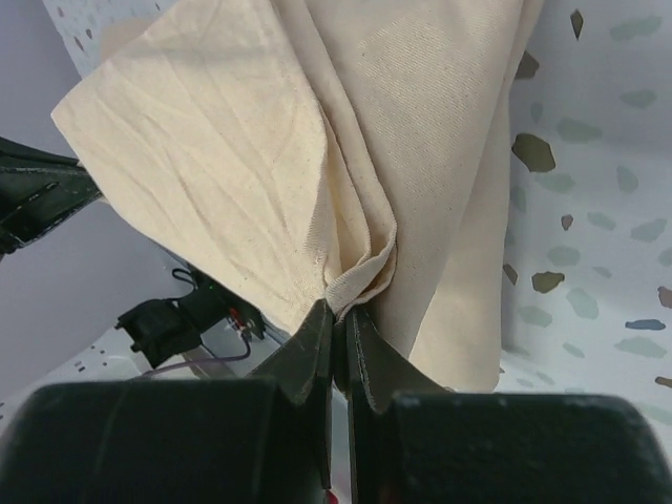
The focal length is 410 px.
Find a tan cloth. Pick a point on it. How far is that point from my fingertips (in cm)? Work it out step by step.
Where the fingertips would meet: at (340, 308), depth ≈ 14.9 cm
Tan cloth: at (267, 135), depth ≈ 16.7 cm
Forward = object depth - fingertip depth = 16.7 - 14.9 = 1.8 cm
Right of the fingertips ≈ -3.0 cm
Down from the fingertips ≈ -6.8 cm
Distance = √(forward² + right² + down²) = √(1.8² + (-3.0)² + (-6.8)²) = 7.6 cm
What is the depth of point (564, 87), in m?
0.16
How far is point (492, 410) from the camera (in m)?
0.03
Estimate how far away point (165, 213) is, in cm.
21.1
